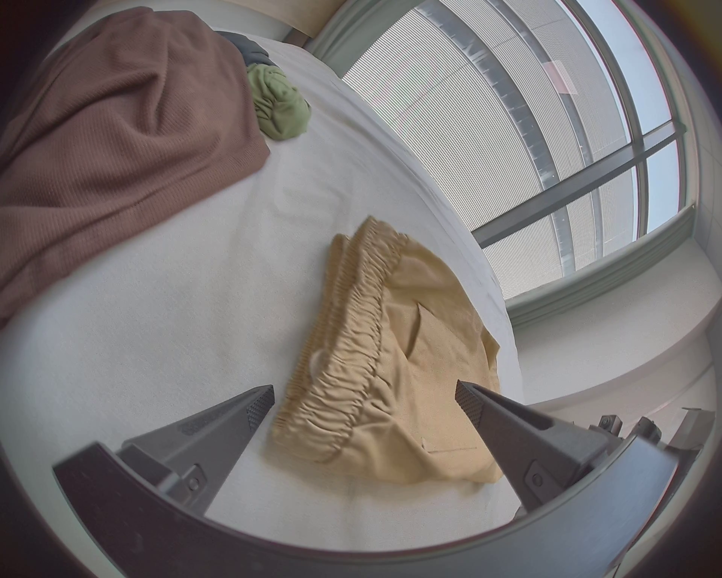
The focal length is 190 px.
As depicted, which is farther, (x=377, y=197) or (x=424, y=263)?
(x=377, y=197)

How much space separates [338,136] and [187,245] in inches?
12.25

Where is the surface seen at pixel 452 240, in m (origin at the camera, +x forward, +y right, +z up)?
(0.546, 0.274, 0.149)

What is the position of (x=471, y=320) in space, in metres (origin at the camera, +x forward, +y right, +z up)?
(0.227, 0.141, -0.039)

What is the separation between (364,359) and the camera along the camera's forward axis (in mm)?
95

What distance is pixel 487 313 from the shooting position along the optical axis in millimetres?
546

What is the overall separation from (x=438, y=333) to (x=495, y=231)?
4.580 ft

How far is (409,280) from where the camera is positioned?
0.476 feet

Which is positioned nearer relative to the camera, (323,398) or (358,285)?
(323,398)

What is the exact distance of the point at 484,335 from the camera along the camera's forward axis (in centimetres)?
26.3

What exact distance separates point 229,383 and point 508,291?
1.96 meters

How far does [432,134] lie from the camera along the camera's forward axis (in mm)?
897

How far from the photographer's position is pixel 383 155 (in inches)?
15.65

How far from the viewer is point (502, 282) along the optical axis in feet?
4.73

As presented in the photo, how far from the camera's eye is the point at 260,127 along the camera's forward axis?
161mm

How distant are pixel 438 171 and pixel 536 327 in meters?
1.72

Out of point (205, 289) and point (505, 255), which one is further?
point (505, 255)

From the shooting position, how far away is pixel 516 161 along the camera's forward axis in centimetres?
87.2

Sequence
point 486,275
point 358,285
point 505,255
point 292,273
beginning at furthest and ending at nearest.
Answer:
point 505,255
point 486,275
point 292,273
point 358,285

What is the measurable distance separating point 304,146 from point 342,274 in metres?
0.20

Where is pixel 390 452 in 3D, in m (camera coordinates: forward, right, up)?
(0.084, 0.015, -0.086)

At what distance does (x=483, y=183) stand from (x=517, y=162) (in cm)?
26.3

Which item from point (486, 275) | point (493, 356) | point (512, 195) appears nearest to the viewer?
point (493, 356)
